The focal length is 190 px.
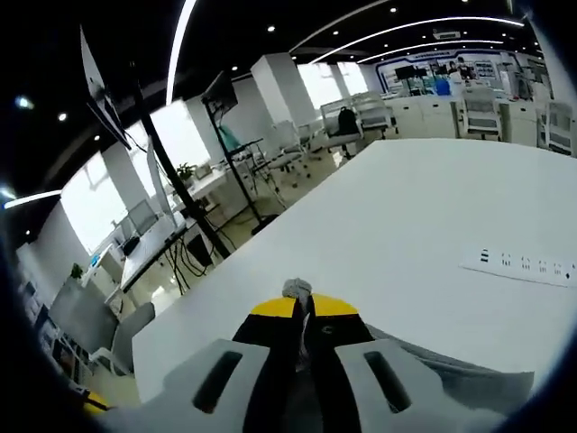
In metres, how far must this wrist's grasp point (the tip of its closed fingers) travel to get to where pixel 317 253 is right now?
0.223

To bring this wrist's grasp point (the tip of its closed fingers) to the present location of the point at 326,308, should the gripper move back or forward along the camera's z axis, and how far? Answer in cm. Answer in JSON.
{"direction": "back", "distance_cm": 3.4}

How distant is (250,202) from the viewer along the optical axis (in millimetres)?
1810

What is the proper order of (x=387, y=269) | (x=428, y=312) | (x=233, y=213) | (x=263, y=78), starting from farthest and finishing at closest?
(x=263, y=78) > (x=233, y=213) > (x=387, y=269) > (x=428, y=312)

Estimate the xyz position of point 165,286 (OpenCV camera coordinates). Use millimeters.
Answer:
(-1793, 1020, 1965)

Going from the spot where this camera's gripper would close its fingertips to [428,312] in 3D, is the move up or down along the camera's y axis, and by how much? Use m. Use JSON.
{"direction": "down", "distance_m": 0.069}

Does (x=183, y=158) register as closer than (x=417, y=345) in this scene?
No

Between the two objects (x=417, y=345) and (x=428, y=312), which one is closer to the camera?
(x=417, y=345)

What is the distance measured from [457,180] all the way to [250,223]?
93.31 inches

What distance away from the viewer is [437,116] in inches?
62.84

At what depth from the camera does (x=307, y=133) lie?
341.8cm

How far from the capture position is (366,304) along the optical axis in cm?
22.3

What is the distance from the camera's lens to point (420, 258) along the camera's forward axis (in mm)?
242

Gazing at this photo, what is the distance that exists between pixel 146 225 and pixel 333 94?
5.859m

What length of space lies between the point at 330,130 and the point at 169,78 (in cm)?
286.7

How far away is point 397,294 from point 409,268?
0.048 m

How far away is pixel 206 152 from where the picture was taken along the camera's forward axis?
3.978 metres

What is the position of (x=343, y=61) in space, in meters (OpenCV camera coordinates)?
(1.534, -5.145, 5.001)

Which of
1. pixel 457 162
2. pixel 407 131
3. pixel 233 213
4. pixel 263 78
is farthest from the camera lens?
pixel 263 78

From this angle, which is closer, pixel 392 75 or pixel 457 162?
pixel 457 162

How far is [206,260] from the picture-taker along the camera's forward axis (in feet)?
6.451

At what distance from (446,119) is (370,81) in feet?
17.468

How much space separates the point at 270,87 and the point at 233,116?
116.3 centimetres

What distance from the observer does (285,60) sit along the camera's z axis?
3407 millimetres

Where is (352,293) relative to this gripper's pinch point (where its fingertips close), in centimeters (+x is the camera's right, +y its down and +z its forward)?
(6.5, 6.3, 11.9)

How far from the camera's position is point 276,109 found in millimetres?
3881

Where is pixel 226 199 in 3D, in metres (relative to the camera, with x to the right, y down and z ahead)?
(-1.114, -0.169, 2.821)
